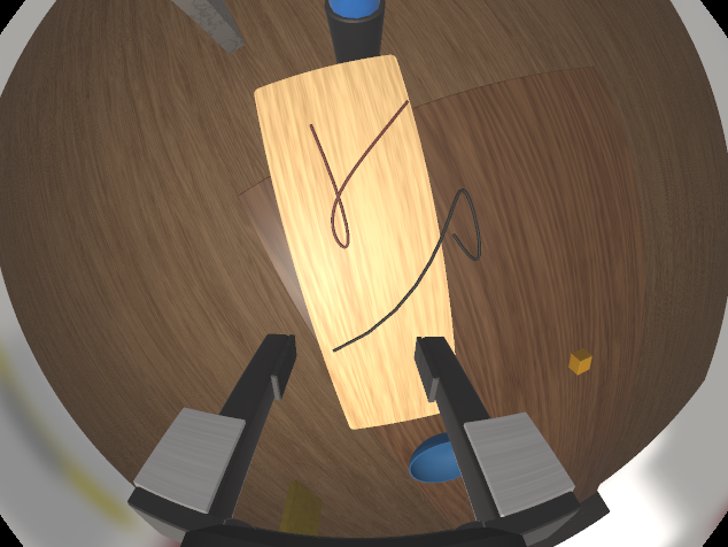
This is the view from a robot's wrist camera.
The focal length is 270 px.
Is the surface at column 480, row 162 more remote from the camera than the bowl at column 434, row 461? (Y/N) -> N
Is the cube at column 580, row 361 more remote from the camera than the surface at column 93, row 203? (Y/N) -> N
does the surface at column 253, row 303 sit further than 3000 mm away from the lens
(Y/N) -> N
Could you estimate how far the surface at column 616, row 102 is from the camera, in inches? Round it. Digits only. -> 34
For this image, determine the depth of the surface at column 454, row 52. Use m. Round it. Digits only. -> 0.87
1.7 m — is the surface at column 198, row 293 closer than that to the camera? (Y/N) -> Y
